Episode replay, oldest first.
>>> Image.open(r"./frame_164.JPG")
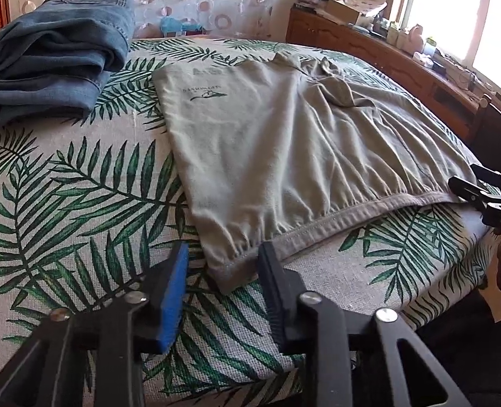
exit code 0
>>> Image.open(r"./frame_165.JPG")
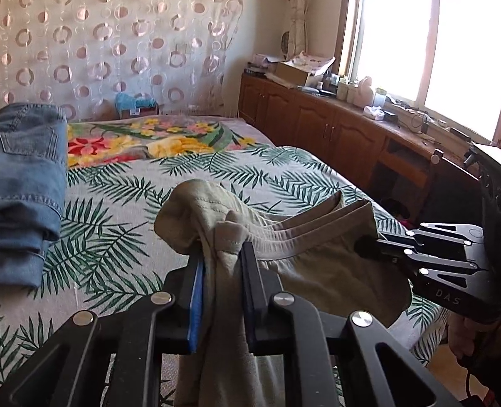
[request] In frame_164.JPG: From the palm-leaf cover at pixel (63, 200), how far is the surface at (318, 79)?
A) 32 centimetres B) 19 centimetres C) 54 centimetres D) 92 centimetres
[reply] A
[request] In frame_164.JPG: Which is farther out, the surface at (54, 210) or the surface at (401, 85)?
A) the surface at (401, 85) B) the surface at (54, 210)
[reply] A
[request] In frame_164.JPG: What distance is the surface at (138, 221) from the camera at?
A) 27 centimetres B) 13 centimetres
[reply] B
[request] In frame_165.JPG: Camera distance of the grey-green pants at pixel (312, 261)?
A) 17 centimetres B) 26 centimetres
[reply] A
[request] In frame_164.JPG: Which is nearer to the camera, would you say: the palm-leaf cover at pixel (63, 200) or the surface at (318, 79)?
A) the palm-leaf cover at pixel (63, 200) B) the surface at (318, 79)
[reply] A
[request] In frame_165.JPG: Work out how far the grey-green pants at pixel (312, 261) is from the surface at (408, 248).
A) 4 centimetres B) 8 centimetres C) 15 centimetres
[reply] B
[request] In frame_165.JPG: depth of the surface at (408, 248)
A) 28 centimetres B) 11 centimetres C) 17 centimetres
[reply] C
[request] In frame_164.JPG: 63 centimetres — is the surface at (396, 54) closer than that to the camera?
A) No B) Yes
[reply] A
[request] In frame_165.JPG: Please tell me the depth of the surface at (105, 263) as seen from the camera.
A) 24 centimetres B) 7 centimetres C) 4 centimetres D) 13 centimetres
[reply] A
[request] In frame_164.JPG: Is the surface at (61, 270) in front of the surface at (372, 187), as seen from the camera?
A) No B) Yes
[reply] B
